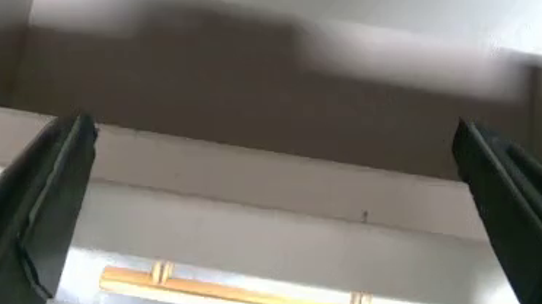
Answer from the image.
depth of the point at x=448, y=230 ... 12.8 cm
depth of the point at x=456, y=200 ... 13.1 cm
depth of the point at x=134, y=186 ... 12.4 cm
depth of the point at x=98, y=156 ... 12.6 cm
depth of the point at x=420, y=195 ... 13.1 cm
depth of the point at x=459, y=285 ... 12.8 cm
